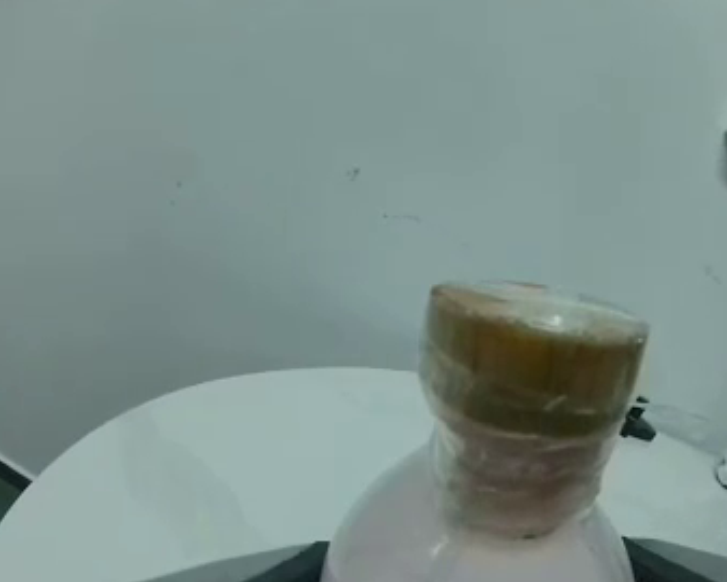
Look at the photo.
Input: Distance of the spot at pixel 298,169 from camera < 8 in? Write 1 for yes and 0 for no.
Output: 0
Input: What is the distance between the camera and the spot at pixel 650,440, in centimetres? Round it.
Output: approx. 36 cm
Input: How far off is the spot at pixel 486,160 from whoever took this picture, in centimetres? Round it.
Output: approx. 41 cm
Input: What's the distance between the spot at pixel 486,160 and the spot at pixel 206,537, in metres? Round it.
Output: approx. 0.47 m
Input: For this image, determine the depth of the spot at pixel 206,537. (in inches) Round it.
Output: approx. 6 in
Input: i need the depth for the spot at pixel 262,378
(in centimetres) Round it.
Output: approx. 35 cm
